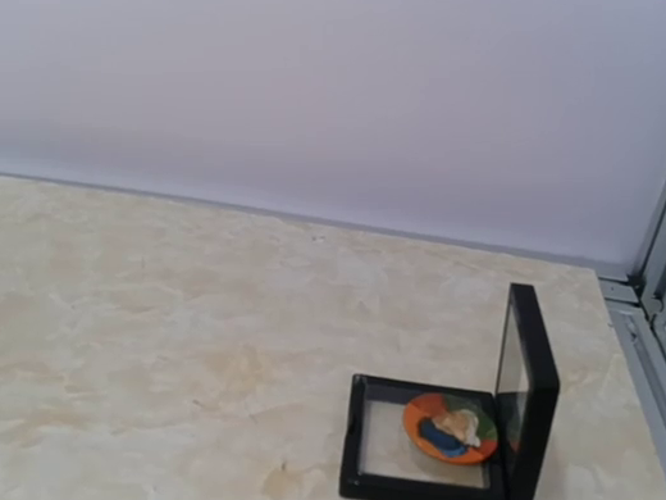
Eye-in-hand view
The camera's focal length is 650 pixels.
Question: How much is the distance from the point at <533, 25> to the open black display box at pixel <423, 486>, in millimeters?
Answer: 313 millimetres

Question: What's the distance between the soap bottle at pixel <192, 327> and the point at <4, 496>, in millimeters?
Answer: This image doesn't seem to have a soap bottle in it.

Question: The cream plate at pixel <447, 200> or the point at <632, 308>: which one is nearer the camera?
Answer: I can't answer that: there isn't a cream plate in the photo.

